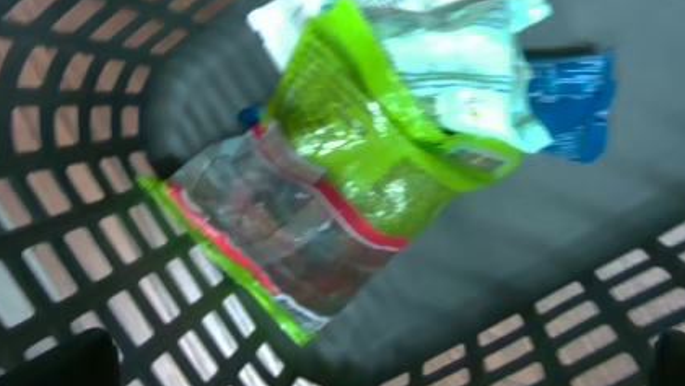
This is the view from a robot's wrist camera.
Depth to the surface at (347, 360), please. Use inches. Its depth is about 13.0 in.
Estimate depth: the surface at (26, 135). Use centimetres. Roughly 24.5 cm.
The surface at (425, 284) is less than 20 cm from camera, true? No
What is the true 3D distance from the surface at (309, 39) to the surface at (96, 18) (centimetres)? Somewhere around 9.5 cm.
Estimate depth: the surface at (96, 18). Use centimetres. I'd say 24.0 cm.
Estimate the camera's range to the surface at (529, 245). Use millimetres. Estimated at 297 mm.
